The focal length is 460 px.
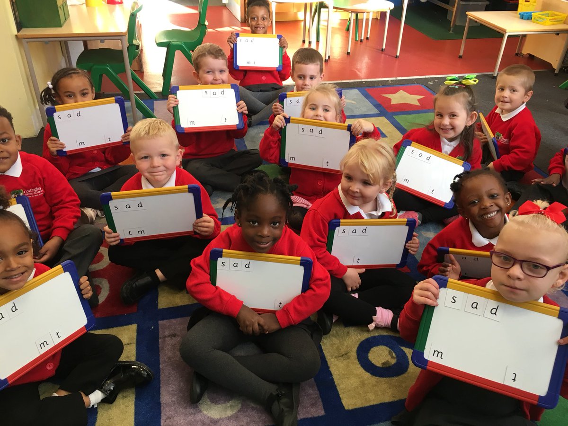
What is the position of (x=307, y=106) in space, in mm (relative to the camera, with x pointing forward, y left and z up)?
(2615, -132, 600)

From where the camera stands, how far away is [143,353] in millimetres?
1856

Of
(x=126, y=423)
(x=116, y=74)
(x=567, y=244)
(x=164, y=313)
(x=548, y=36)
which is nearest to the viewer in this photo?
(x=567, y=244)

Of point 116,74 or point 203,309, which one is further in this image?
point 116,74

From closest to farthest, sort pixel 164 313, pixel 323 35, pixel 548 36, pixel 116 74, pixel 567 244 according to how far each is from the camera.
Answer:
pixel 567 244 → pixel 164 313 → pixel 116 74 → pixel 548 36 → pixel 323 35

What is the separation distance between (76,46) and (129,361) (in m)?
4.33

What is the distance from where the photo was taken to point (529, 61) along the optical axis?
5480 millimetres

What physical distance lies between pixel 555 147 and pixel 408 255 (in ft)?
7.17

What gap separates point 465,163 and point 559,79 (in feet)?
10.8

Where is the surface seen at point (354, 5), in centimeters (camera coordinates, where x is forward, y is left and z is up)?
(524, -79, 234)

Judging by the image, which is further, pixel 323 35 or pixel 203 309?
pixel 323 35

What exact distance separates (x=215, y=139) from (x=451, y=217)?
60.9 inches

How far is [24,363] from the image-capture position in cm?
143

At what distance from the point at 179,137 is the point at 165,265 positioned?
1.09m

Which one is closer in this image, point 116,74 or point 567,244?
point 567,244

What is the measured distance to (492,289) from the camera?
1.35 m

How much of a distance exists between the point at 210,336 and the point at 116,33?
2600 mm

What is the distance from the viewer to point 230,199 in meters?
1.68

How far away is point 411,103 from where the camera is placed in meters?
4.27

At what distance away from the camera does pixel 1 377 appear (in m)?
1.37

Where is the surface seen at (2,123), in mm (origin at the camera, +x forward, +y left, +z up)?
(1938, 1173, 372)

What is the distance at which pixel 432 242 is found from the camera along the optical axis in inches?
80.4

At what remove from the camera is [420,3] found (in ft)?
25.8
